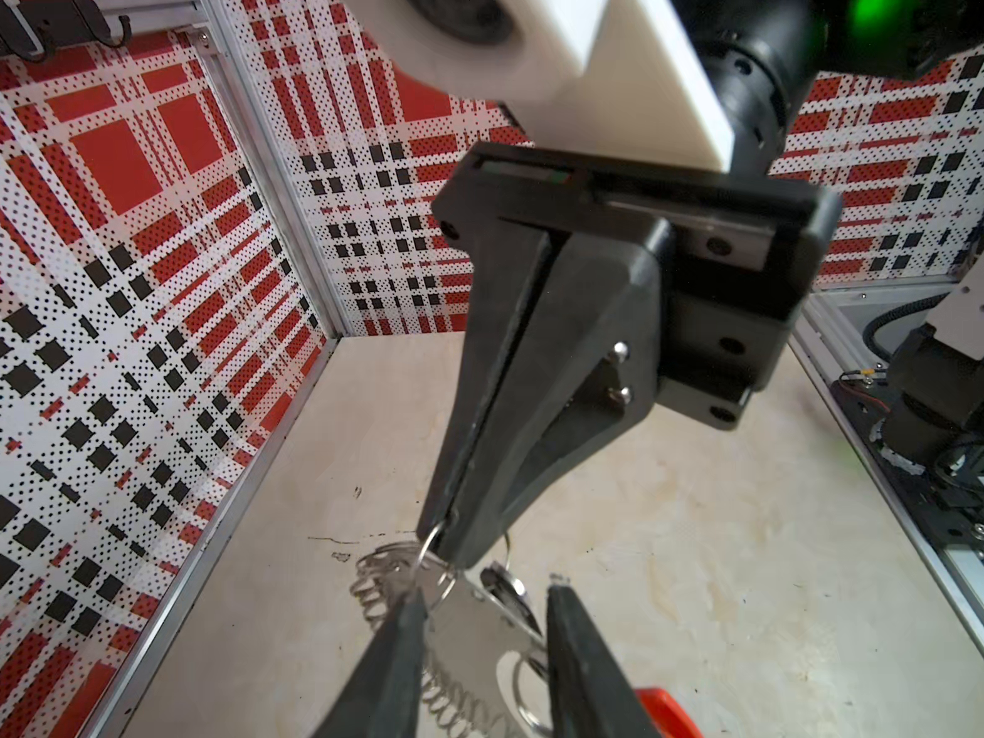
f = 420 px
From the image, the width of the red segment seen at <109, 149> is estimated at 6 cm.
